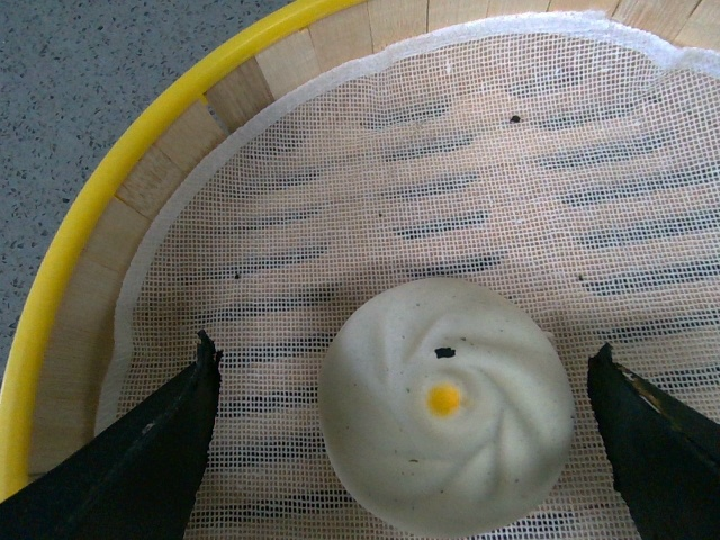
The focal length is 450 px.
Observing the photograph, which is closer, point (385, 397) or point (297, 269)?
point (385, 397)

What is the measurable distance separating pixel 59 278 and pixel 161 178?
0.04 m

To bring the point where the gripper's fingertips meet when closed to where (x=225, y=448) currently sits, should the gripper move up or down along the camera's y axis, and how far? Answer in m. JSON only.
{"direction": "down", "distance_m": 0.025}

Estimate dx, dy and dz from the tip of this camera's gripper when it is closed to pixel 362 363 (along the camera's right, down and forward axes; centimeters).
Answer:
(-0.8, -0.4, -1.0)

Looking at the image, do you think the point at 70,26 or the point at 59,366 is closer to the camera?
the point at 59,366

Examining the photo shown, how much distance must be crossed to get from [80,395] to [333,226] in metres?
0.08

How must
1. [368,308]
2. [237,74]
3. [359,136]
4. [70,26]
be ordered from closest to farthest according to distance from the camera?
[368,308] < [237,74] < [359,136] < [70,26]

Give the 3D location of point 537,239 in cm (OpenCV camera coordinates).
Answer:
(5.1, -1.1, 12.8)

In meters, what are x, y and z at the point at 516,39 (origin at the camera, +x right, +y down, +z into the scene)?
(0.047, -0.070, 0.132)

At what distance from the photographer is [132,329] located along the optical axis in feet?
0.40

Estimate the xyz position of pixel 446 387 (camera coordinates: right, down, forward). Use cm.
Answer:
(1.6, 2.1, 8.4)

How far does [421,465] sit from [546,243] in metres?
0.08

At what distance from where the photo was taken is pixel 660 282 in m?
0.12

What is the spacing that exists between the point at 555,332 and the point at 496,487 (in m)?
0.05

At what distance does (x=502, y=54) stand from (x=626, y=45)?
0.03 metres

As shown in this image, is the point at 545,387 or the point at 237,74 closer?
the point at 545,387

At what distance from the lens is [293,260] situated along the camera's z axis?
0.446 ft

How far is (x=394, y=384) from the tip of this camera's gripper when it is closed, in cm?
1.5

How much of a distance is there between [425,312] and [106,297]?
82mm

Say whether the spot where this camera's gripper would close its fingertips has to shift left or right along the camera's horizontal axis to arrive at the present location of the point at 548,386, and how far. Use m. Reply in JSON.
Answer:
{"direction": "right", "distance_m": 0.028}

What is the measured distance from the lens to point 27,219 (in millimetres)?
184

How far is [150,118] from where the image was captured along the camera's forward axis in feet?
0.37

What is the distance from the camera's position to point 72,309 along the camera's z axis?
0.11m

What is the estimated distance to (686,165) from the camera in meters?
0.13

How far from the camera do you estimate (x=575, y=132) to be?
0.14 metres

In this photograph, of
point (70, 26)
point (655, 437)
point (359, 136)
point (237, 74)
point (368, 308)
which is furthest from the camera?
point (70, 26)

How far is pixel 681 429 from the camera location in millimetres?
73
